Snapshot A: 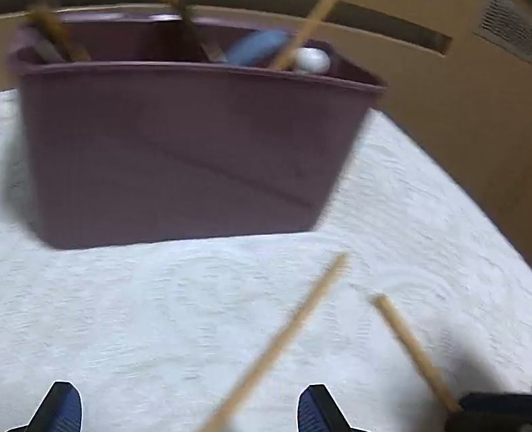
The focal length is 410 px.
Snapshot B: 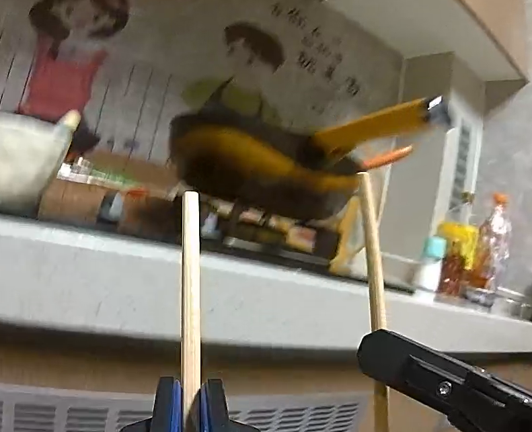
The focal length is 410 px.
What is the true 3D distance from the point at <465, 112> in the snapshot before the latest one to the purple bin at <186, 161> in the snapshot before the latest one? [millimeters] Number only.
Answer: 597
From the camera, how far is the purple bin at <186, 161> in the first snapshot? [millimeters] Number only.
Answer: 195
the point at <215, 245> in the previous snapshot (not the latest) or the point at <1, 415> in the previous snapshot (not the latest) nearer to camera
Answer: point at <1, 415> in the previous snapshot (not the latest)
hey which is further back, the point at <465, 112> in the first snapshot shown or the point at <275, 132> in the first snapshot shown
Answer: point at <465, 112> in the first snapshot shown
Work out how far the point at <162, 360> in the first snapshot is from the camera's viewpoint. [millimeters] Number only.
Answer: 171
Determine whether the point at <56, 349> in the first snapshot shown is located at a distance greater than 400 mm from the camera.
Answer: No
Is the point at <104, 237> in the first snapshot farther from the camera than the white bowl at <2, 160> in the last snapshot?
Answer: No
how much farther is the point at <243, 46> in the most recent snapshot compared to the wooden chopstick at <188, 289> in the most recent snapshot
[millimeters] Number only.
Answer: 785
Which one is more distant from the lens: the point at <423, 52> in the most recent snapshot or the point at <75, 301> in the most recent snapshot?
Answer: point at <423, 52> in the most recent snapshot
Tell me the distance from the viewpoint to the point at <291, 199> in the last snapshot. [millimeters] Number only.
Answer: 553
